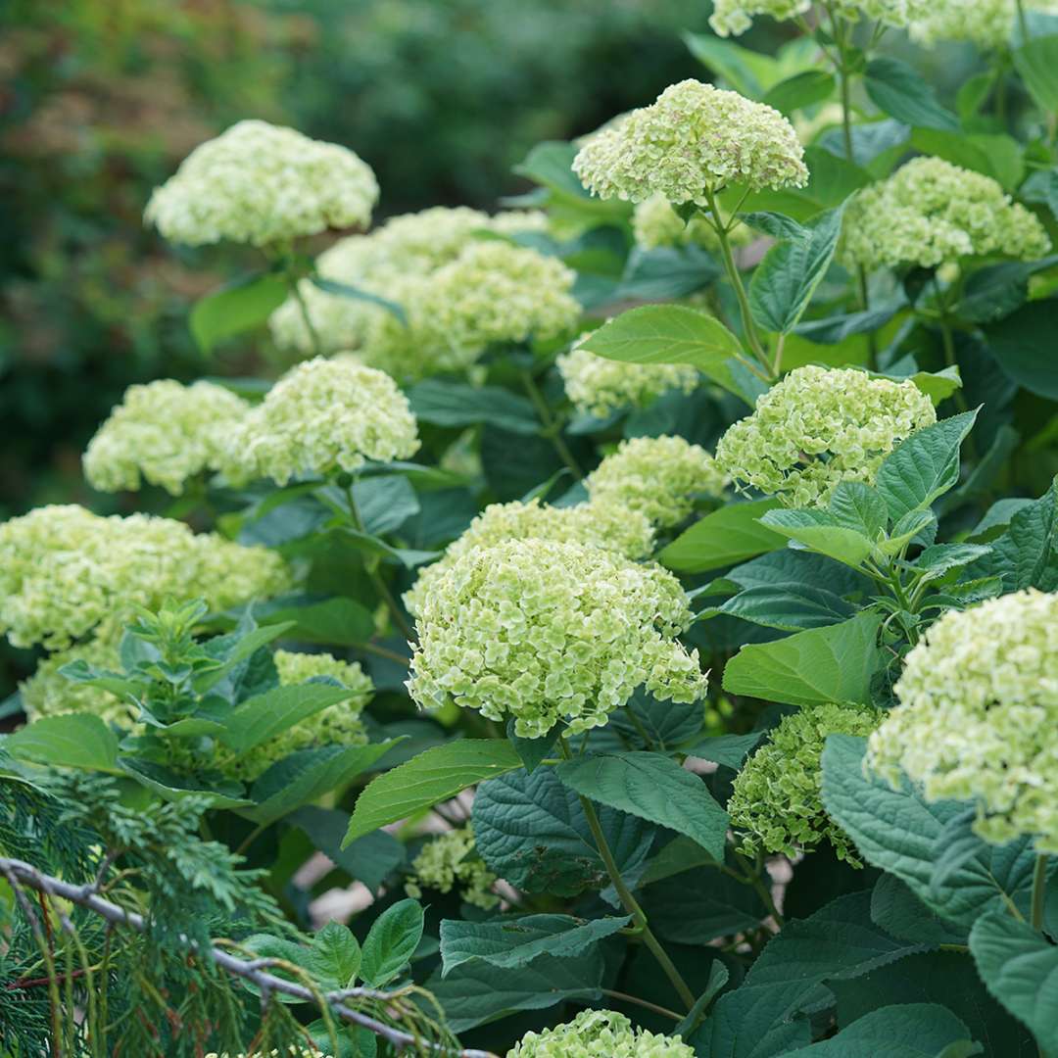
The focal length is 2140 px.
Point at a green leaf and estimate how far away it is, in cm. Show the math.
Position in the image: (917, 839)
Opposite edges: (824, 771), (1026, 904)
Apparent size = sqrt((1026 - 824)^2 + (904 - 771)^2) = 242 px
Real size: about 10.8 cm
Depth = focal length * real size / apparent size = 2140 * 10.8 / 242 = 95.5 cm
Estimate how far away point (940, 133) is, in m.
1.381
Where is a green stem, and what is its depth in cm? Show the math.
Position in the image: (627, 894)
Opposite edges: (559, 736), (689, 1008)
Apparent size = sqrt((689 - 559)^2 + (1008 - 736)^2) = 301 px
Real size: about 15.3 cm
Depth = focal length * real size / apparent size = 2140 * 15.3 / 301 = 108.8 cm
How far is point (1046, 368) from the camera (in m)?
1.331
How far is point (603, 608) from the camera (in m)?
1.032
